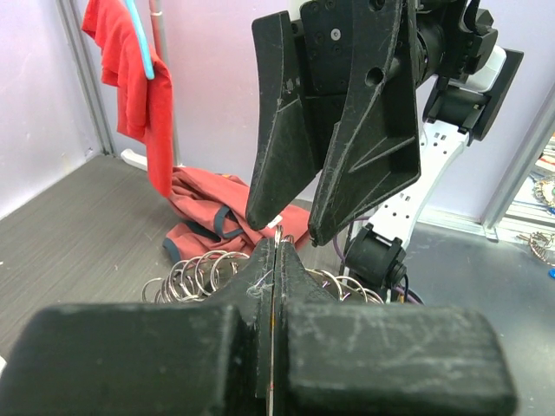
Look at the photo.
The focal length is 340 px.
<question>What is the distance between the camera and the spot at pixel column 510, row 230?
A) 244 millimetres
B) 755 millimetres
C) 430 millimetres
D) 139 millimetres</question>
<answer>B</answer>
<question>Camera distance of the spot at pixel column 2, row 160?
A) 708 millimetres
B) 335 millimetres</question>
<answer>A</answer>
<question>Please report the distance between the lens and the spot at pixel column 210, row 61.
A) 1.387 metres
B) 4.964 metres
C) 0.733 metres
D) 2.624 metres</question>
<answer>C</answer>
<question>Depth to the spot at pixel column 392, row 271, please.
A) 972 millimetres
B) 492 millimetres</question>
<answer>B</answer>
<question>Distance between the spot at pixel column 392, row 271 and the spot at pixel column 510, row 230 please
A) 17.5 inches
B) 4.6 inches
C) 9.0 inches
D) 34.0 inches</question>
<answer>A</answer>
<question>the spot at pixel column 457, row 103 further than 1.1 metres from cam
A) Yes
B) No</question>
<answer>B</answer>
